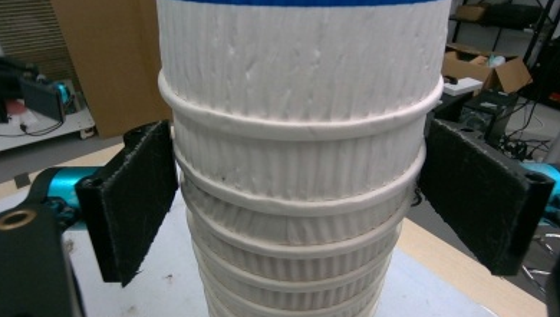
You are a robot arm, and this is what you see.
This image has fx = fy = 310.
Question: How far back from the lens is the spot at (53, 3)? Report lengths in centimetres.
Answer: Approx. 139.4 centimetres.

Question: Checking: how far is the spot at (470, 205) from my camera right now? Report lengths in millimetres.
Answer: Approx. 84 millimetres.

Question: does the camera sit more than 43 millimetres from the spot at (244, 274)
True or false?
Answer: True.

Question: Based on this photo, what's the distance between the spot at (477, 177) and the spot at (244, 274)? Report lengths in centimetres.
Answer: Approx. 6.6 centimetres.

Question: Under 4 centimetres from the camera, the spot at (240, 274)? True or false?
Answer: False.

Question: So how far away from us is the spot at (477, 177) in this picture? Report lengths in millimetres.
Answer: Approx. 81 millimetres.

